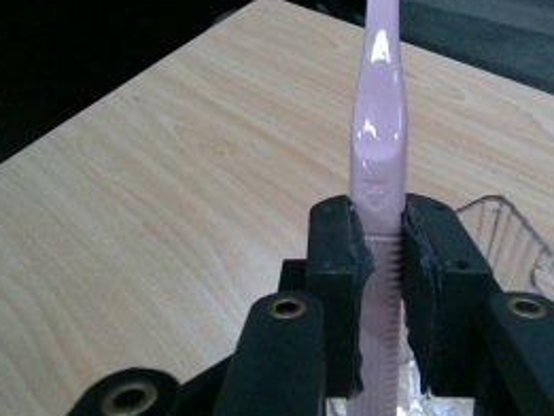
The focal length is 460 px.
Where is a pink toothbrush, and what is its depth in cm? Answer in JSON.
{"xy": [381, 134], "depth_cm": 9.3}
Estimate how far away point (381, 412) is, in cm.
10.1
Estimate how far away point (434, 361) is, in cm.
7.9
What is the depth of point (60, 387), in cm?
27.6
